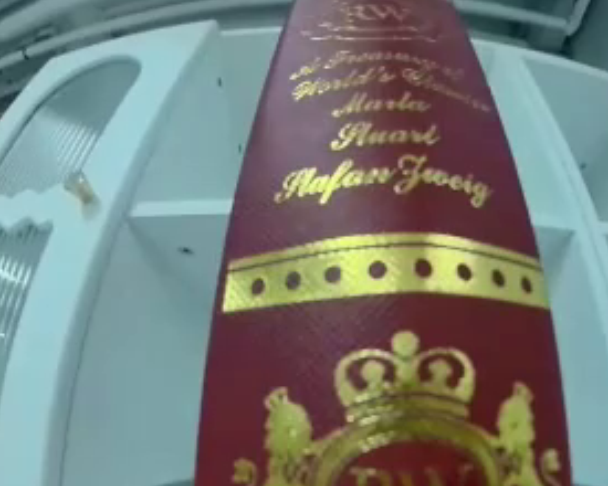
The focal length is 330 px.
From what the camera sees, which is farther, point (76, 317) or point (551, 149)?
point (551, 149)

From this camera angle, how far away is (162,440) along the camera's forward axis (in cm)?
29.0

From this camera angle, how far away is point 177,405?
33.1 cm

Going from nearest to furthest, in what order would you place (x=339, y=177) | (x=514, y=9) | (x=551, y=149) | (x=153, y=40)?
(x=339, y=177) < (x=551, y=149) < (x=153, y=40) < (x=514, y=9)

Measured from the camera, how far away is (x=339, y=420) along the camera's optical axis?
1.82 inches

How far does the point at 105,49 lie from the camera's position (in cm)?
43.9

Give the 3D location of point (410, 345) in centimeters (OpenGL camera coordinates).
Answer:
(1.6, -1.6, -4.8)

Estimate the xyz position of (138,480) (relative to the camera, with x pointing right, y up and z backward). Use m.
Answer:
(-0.155, -0.201, -0.240)

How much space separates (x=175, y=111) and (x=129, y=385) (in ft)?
0.899

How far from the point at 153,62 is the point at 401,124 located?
0.424 metres

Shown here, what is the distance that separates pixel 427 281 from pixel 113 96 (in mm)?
435

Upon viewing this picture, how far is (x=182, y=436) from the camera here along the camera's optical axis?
0.329 meters

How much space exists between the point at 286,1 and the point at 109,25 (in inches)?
22.49

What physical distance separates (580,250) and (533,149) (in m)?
0.137

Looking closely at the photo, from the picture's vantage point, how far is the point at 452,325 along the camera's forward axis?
4.8 cm

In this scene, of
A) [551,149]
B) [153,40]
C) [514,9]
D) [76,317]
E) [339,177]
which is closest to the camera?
[339,177]

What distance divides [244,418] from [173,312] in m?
0.321

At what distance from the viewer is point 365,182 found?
6.2cm

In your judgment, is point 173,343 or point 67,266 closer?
point 67,266

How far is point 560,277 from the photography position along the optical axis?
244mm

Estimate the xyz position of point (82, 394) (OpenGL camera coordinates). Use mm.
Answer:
(-158, -99, -202)

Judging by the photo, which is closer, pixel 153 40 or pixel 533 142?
pixel 533 142

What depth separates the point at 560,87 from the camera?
0.396 meters
